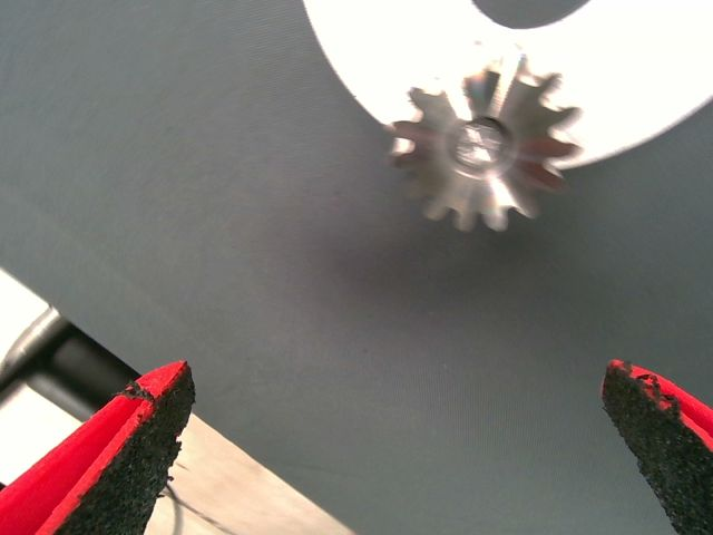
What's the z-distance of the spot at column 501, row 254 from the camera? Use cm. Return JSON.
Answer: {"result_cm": 16.2}
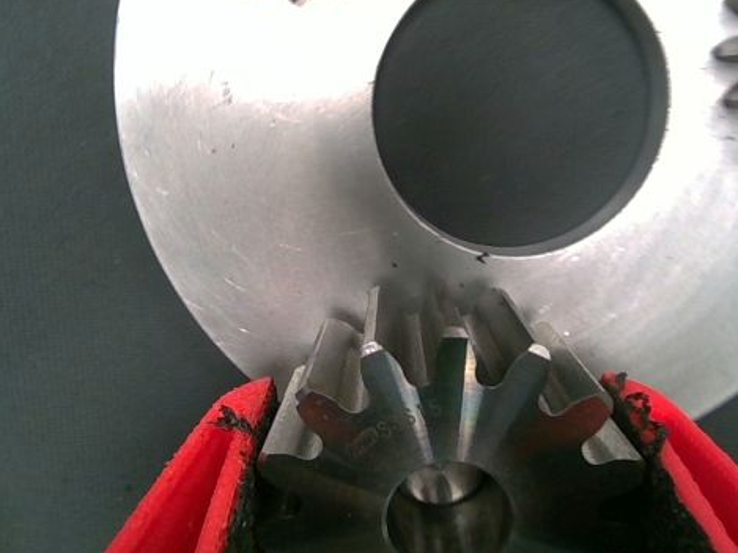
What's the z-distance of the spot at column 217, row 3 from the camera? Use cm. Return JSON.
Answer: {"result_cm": 9.5}
